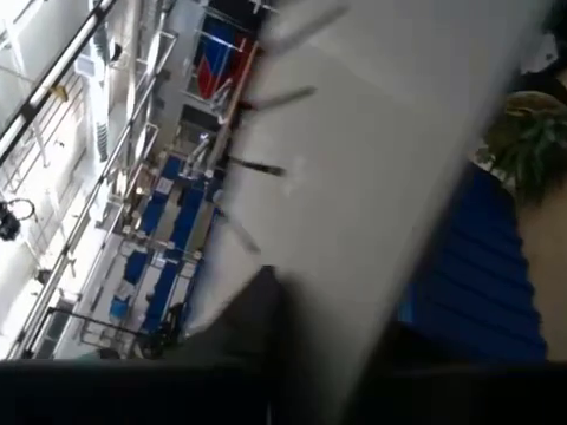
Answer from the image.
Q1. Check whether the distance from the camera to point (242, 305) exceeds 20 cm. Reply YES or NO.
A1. NO

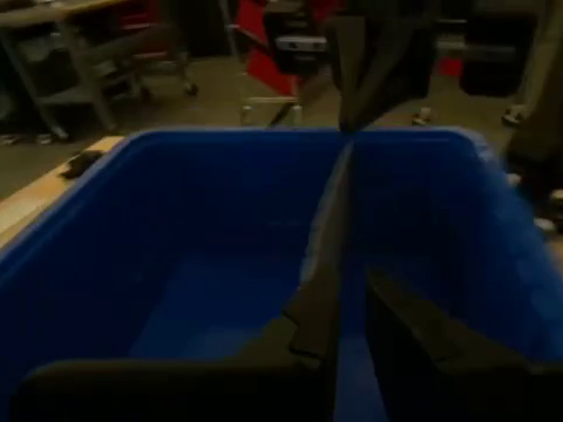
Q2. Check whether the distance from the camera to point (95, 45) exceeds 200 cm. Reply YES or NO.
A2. YES

